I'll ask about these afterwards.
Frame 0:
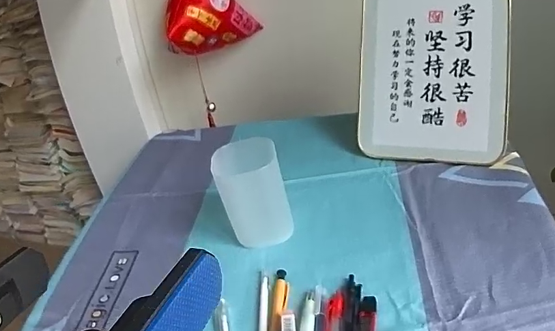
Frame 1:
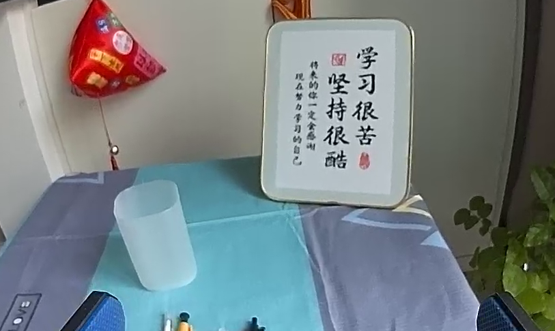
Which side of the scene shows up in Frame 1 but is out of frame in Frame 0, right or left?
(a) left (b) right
b
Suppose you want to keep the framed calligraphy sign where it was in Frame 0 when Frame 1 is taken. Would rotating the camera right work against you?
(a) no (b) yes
b
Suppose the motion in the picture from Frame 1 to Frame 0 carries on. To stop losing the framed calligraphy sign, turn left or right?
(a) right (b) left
a
